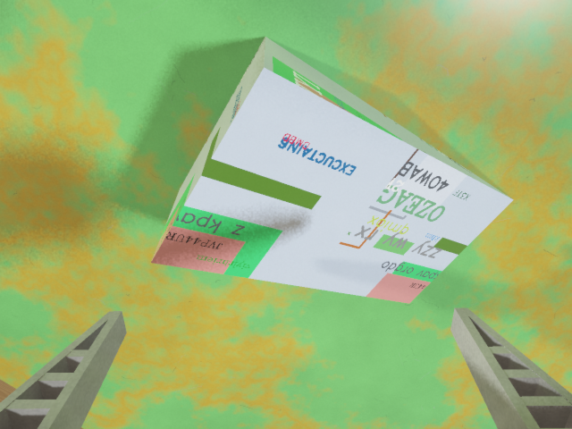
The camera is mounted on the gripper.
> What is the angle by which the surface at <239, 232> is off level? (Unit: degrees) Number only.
22
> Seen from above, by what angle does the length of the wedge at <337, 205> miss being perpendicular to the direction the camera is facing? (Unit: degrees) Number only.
32
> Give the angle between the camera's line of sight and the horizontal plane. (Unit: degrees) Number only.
59
